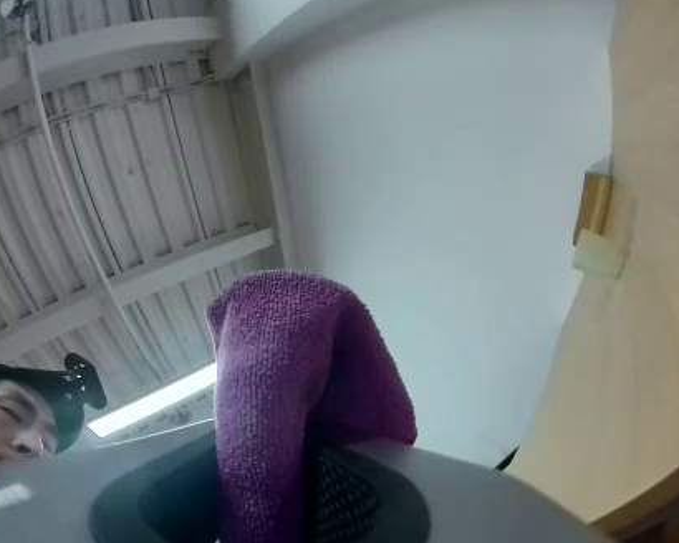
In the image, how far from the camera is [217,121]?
62.61 inches

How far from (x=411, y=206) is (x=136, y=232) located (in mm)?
1729

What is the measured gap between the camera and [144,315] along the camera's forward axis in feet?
5.065

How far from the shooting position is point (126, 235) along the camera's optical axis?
4.345 feet

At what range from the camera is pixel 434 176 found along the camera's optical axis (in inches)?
42.89

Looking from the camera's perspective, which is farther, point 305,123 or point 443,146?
point 305,123

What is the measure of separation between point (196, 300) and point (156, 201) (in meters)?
0.875

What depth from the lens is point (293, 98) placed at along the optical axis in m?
1.378

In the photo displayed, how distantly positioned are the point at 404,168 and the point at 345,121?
403 millimetres

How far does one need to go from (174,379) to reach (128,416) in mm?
437

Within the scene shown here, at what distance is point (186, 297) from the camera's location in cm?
178.0

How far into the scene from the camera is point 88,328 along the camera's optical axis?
4.008ft

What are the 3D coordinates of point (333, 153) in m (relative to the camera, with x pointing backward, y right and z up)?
(-1.390, -0.011, 0.666)

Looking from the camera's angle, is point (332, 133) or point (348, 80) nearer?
point (348, 80)

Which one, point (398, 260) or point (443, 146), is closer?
point (443, 146)

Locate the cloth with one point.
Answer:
(295, 394)

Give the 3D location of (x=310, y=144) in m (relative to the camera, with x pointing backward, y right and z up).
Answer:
(-1.471, -0.147, 0.773)

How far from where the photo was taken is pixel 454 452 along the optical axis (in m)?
1.562
